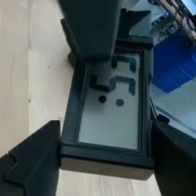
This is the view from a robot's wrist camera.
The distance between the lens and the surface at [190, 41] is 313.1 centimeters.
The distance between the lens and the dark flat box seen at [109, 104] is 10.6 centimeters.
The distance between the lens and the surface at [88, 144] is 9.6 centimeters.
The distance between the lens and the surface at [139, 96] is 10.9 centimeters.
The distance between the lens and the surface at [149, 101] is 10.9 centimeters.
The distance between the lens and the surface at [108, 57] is 9.7 centimeters.
